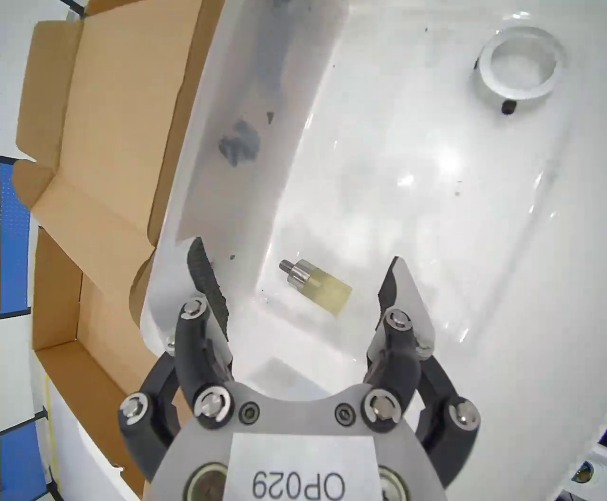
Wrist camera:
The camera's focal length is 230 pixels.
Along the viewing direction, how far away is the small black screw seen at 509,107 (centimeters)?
About 13.1 cm

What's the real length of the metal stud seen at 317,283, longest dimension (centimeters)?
About 6.4 cm

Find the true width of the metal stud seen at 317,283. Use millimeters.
About 25 mm

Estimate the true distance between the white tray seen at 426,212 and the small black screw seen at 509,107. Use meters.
About 0.080 m

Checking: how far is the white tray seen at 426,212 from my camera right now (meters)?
About 0.159 m

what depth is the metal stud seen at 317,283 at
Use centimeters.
About 18.3 cm

